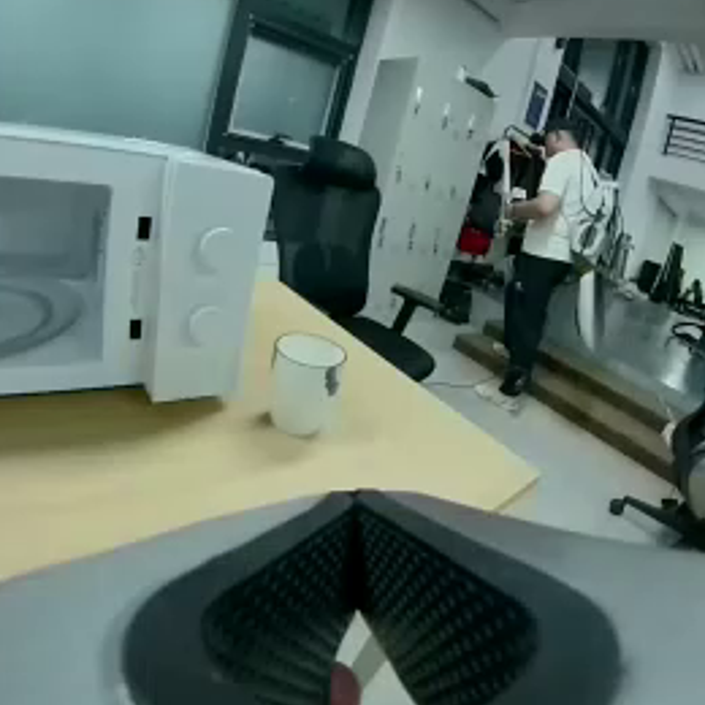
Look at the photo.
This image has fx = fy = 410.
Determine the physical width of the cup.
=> about 7.3 cm
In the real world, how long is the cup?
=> about 10.9 cm
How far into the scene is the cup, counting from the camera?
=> about 39.2 cm
